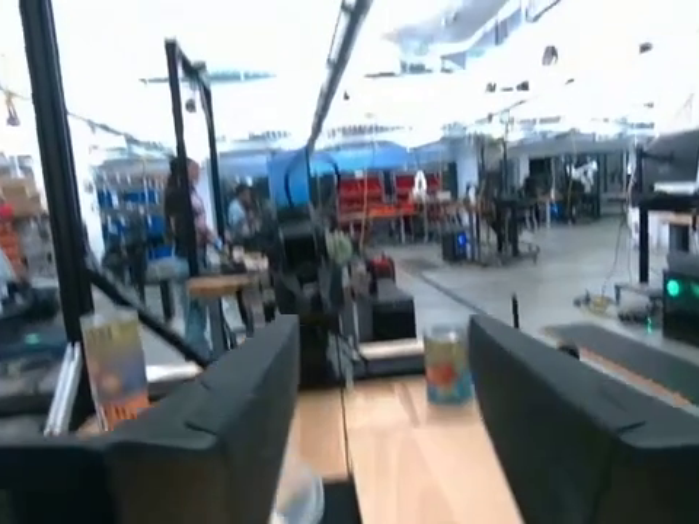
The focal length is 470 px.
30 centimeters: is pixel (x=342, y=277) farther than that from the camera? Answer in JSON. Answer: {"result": true}
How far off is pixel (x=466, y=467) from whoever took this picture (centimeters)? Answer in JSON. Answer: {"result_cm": 43.5}
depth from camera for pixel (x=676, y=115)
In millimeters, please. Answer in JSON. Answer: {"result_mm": 4777}
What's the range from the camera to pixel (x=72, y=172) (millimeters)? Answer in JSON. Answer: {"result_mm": 711}
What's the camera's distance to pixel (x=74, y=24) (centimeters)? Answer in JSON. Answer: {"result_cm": 409.5}
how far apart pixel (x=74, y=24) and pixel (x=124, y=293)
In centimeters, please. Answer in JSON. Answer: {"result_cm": 448.4}
